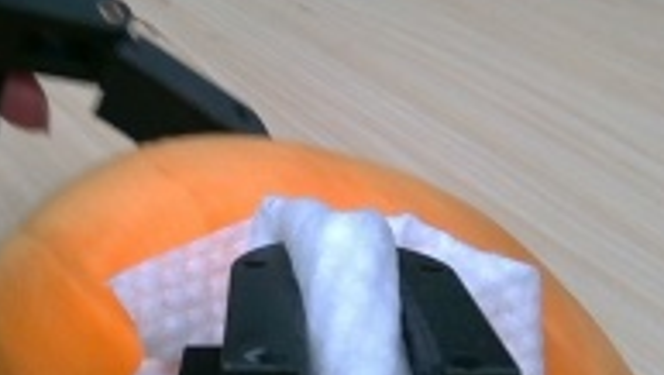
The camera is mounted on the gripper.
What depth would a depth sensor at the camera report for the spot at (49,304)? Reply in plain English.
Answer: Depth: 11 centimeters.
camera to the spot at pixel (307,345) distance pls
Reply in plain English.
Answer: It's roughly 9 centimeters from the lens.
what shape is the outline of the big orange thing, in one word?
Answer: rounded
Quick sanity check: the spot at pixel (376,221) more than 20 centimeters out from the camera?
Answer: Nope.
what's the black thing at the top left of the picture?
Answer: part of another gripper or robot arm
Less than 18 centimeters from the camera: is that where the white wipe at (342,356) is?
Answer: Yep.
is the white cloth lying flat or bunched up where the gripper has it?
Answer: it's bunched up between the gripper's jaws.
